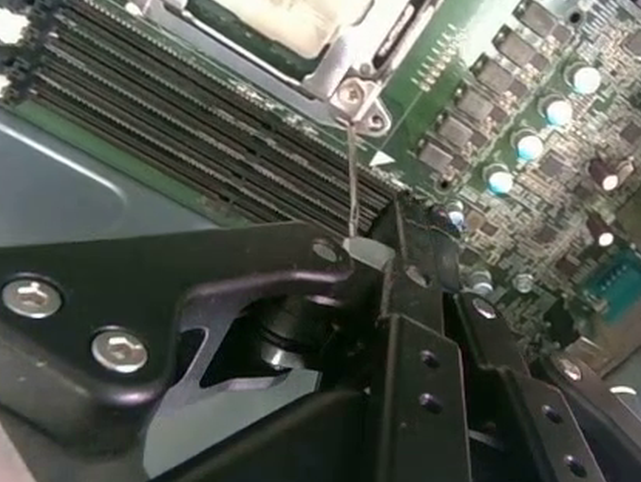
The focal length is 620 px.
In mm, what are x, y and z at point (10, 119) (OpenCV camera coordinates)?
(-100, -39, 207)

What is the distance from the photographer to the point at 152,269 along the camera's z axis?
0.281 feet

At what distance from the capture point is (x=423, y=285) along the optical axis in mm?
118

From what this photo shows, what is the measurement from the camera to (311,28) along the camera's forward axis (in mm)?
182

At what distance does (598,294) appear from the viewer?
223mm

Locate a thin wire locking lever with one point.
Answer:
(351,169)

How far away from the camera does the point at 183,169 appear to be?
213 millimetres

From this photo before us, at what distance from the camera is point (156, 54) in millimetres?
196

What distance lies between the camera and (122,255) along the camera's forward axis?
0.281ft

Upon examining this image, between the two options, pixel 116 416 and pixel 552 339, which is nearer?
pixel 116 416

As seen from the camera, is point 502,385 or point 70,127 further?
point 70,127

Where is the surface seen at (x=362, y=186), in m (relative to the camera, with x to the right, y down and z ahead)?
(0.015, -0.019, 0.211)

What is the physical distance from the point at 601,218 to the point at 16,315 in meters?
0.194

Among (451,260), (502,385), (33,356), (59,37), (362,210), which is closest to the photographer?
(33,356)

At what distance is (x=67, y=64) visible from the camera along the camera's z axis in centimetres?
19.8

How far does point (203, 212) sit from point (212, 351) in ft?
0.428

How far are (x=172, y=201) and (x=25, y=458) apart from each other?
16.0cm
